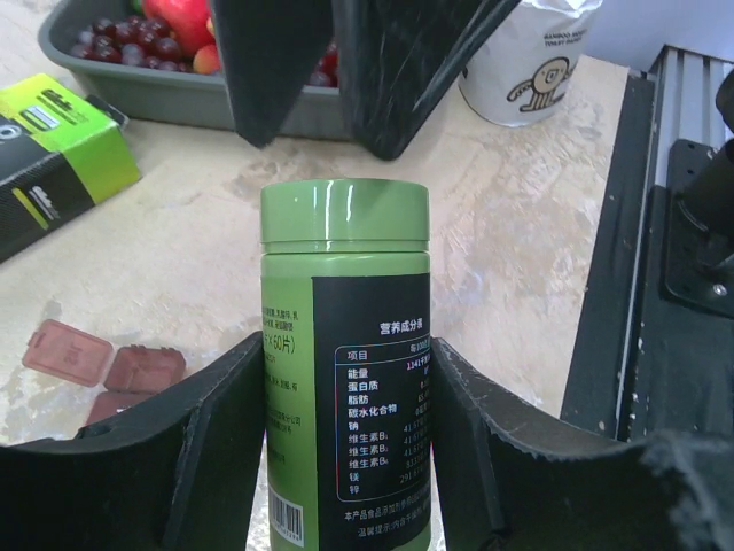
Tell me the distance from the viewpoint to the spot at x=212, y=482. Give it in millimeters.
92 millimeters.
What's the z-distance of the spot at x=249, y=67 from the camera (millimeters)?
The depth is 159 millimeters.
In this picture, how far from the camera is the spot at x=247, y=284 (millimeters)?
About 319 millimeters from the camera.
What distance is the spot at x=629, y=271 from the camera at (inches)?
Maybe 13.8 inches.
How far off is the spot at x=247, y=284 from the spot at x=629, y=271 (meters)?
Somewhere around 0.294 meters.
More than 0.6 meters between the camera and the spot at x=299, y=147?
No.
